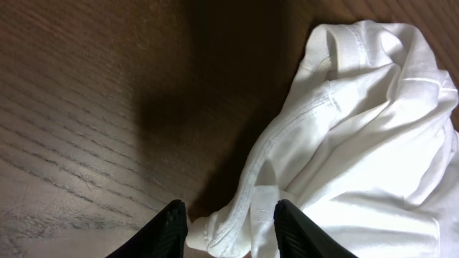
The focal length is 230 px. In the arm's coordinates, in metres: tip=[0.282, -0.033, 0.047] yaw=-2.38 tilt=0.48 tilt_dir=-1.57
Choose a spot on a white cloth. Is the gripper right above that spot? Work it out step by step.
White cloth: at (353, 156)
Spot straight below the gripper: (198, 171)
Error right in the picture ~ 0.086 m
Error up in the picture ~ 0.013 m
Picture right, in the arm's axes = (cos(yaw), sin(yaw)) = (cos(-2.38), sin(-2.38)) = (-0.724, -0.690)
Picture up, in the arm's axes = (-sin(yaw), cos(yaw)) = (0.690, -0.724)
Move = error right * picture right + error up * picture up = 0.086 * (-0.724, -0.690) + 0.013 * (0.690, -0.724) = (-0.053, -0.069) m
New position = tip + move = (0.282, -0.033) + (-0.053, -0.069) = (0.229, -0.102) m
Length of the move = sqrt((-0.053)**2 + (-0.069)**2) = 0.087 m
Lined up (within 0.02 m)? 0.087 >= 0.02, so no
